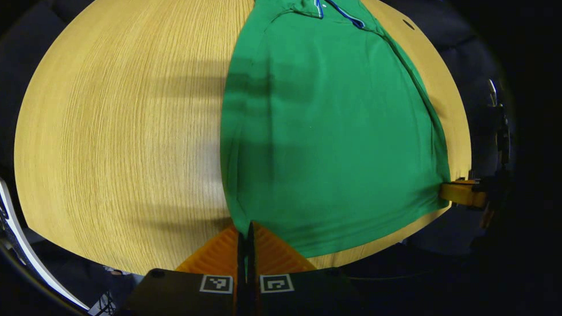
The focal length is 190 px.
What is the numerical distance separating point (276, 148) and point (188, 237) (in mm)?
122

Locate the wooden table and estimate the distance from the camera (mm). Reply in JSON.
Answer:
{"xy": [123, 114], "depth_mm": 118}

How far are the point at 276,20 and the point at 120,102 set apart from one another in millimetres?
207

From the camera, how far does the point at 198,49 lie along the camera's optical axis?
13.8 cm

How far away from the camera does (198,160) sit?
140 millimetres

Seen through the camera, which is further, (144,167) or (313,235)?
(313,235)

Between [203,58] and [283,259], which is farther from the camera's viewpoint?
[203,58]

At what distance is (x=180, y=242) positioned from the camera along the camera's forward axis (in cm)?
13.4

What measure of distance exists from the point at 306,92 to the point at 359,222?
166mm

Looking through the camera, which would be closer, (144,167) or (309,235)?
(144,167)

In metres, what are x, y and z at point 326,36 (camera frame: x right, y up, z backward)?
(0.067, 0.171, -0.180)

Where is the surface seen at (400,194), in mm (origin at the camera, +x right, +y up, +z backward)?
(159, -53, -200)

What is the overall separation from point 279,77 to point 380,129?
0.131 metres

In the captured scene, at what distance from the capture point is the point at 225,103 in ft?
0.480

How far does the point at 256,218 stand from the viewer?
152mm

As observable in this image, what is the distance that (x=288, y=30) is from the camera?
166mm

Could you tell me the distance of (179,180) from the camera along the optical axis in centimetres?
13.5

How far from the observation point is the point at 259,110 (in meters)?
0.154
